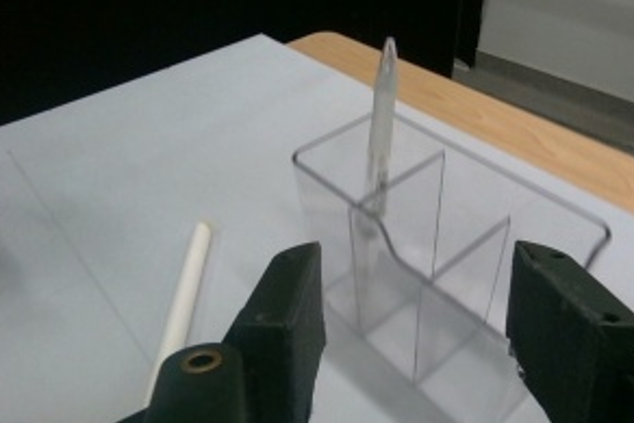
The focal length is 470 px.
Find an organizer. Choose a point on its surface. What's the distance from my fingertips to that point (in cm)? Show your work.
Where the fingertips would meet: at (412, 280), depth ≈ 11.2 cm
Organizer: at (457, 222), depth ≈ 24.2 cm
Ahead = object depth − fingertip depth = 24.2 − 11.2 = 13.0 cm
Right of the fingertips ≈ 3.3 cm
Down from the fingertips ≈ -2.2 cm
Total distance = √(ahead² + right² + down²) = √(13.0² + 3.3² + (-2.2)²) = 13.6 cm
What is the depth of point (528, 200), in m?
0.20
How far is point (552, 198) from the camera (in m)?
0.19
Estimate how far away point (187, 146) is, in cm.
40.6
